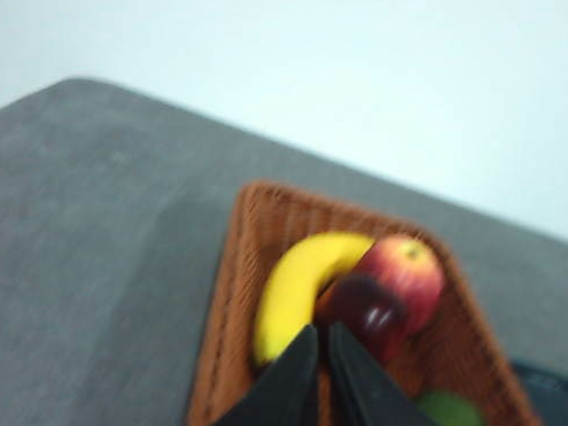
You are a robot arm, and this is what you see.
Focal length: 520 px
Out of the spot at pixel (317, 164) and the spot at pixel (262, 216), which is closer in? the spot at pixel (262, 216)
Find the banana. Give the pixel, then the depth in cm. (298, 288), 36 cm
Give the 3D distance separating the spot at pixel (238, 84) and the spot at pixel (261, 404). 69 cm
